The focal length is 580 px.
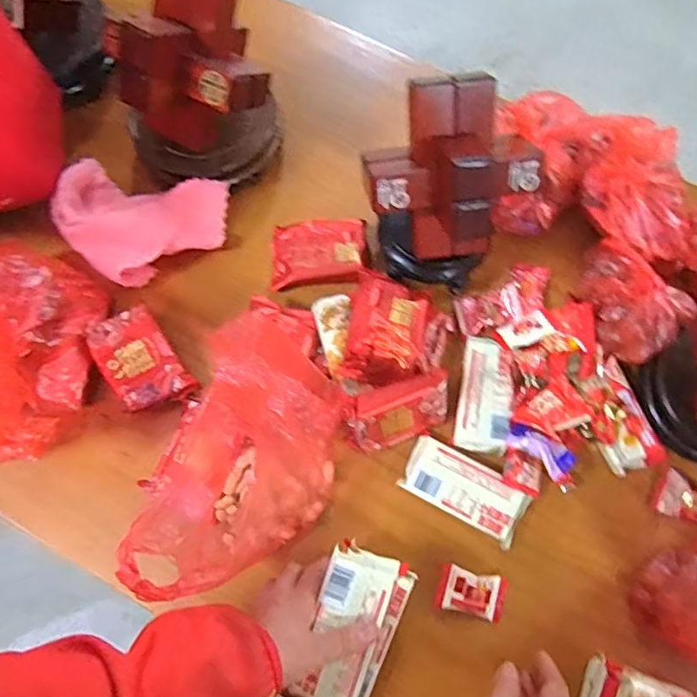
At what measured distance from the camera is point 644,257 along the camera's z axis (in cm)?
66.3

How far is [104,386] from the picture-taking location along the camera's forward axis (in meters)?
0.683

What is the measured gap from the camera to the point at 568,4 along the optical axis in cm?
210.4

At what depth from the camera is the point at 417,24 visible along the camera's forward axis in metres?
2.033

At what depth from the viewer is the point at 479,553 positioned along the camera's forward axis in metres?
0.615

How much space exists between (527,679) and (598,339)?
1.209 ft

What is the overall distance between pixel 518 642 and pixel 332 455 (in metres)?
0.279

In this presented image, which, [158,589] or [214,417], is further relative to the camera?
[214,417]

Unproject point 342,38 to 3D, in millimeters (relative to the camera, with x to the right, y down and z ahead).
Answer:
(-8, -464, 891)

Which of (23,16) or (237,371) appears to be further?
(23,16)

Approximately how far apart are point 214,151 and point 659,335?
0.575 metres

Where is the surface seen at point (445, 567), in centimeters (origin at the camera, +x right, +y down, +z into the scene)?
(10.5, 23.7, 61.0)

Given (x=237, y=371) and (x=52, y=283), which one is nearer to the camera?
(x=237, y=371)

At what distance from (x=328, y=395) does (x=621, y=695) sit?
395 millimetres

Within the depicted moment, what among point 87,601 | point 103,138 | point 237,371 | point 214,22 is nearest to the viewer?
point 237,371

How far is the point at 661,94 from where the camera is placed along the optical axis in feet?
6.721

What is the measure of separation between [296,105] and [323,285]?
35.2cm

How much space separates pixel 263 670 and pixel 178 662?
0.071m

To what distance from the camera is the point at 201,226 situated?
0.725 meters

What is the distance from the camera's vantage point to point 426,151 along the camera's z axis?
58.0cm

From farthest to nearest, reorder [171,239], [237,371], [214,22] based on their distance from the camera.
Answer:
[171,239] → [214,22] → [237,371]

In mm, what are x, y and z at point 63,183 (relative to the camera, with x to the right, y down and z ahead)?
(-360, -208, 753)

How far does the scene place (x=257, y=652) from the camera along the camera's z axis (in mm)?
449
